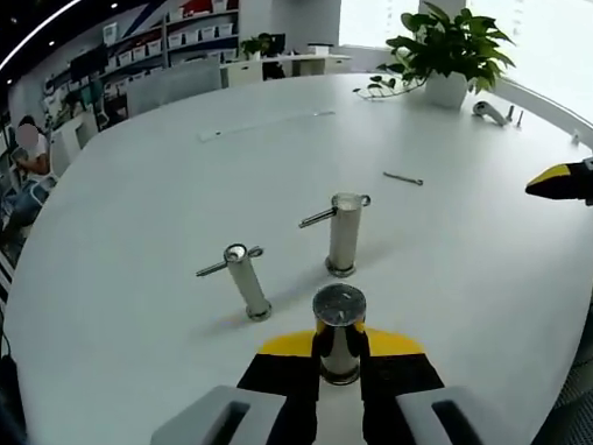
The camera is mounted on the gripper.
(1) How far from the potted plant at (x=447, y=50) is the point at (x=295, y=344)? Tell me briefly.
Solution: 0.763 m
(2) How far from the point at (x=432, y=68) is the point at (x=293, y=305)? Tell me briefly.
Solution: 0.712 m
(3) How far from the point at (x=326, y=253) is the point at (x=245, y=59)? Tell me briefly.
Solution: 3.493 m
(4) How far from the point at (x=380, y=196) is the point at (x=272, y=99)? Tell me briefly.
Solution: 0.516 m
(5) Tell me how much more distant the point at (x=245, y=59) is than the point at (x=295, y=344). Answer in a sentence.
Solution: The point at (x=245, y=59) is farther by 2.693 m.
